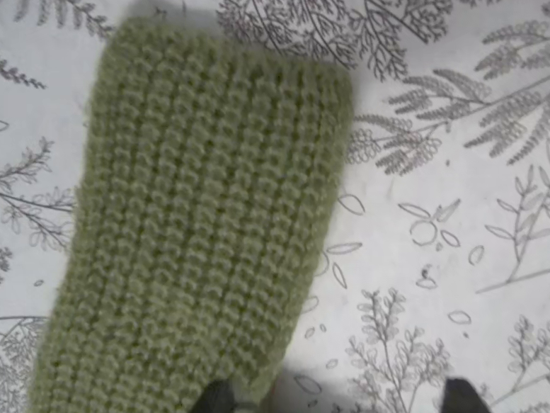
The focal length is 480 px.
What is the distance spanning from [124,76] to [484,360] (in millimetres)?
142

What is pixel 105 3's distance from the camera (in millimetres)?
152

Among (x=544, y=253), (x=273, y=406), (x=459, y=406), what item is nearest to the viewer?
(x=459, y=406)

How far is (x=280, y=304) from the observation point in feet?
0.517

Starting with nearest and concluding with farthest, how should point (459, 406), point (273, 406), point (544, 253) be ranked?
point (459, 406), point (544, 253), point (273, 406)

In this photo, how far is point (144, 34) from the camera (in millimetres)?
145

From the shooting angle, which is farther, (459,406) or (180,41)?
(180,41)

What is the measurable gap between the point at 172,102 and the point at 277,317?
0.233 ft

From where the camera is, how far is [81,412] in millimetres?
185

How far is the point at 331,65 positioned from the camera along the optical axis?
140 mm

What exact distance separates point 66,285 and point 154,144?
0.190ft

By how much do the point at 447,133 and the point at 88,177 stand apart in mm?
115

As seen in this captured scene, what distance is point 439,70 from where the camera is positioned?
13.4cm

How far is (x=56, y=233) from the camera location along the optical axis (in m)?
0.180

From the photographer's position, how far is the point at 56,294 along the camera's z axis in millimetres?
180

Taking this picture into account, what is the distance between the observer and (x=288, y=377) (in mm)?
176

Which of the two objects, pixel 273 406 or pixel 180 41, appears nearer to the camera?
pixel 180 41

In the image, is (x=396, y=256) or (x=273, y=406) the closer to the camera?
(x=396, y=256)

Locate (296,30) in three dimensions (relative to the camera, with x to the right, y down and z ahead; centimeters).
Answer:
(0.7, -5.0, 14.0)

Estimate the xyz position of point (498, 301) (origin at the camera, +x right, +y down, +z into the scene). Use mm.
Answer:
(72, 28, 150)

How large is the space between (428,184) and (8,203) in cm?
14.5

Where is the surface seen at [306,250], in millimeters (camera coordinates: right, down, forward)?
(11, 12, 153)
